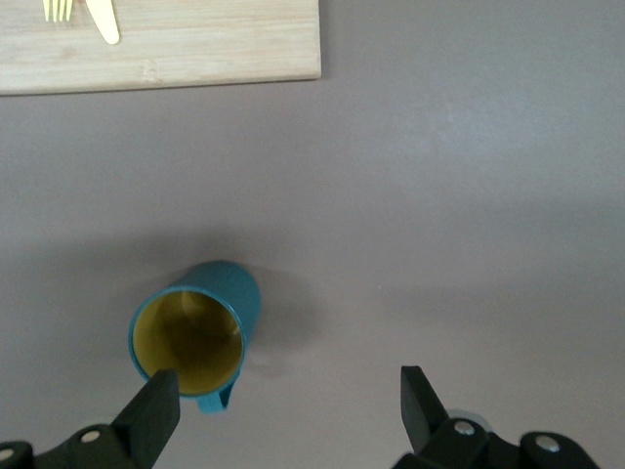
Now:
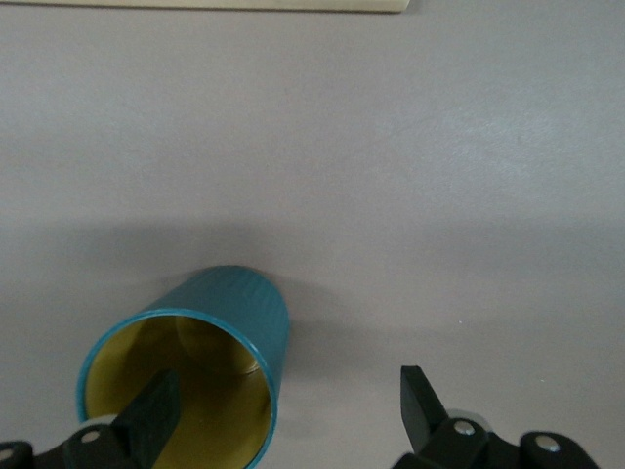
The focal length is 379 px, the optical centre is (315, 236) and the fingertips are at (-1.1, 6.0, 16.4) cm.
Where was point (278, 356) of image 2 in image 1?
[252, 324]
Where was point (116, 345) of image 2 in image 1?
[147, 315]
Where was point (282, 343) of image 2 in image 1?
[255, 314]
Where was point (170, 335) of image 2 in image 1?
[178, 307]
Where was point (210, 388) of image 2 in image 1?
[208, 343]
